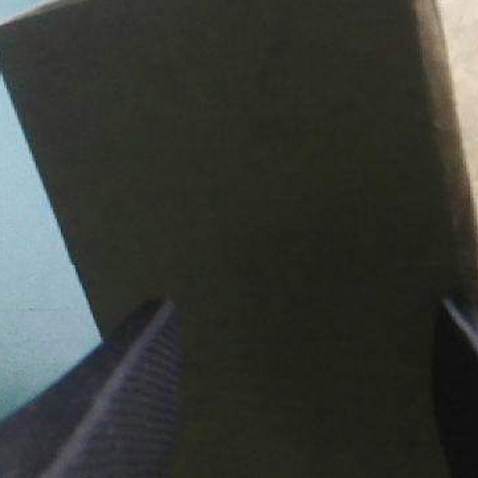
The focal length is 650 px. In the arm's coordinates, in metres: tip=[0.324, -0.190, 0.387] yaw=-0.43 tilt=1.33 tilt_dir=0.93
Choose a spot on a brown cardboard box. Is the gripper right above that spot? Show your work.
Brown cardboard box: at (307, 134)
Spot straight below the gripper: below the image
Gap right in the image ≈ -0.018 m
Gap up in the image ≈ 0.027 m
Image right, in the arm's axes = (cos(yaw), sin(yaw)) = (cos(-0.43), sin(-0.43)) = (0.909, -0.417)
Image up, in the arm's axes = (-sin(yaw), cos(yaw)) = (0.417, 0.909)
Move = gap right × image right + gap up × image up = -0.018 × (0.909, -0.417) + 0.027 × (0.417, 0.909) = (-0.005, 0.032) m
Goal = tip + move = (0.324, -0.190) + (-0.005, 0.032) = (0.319, -0.158) m
Distance to move = √((-0.005)² + 0.032²) = 0.032 m
Lined up (within 0.02 m)? 0.032 ≥ 0.02, so no
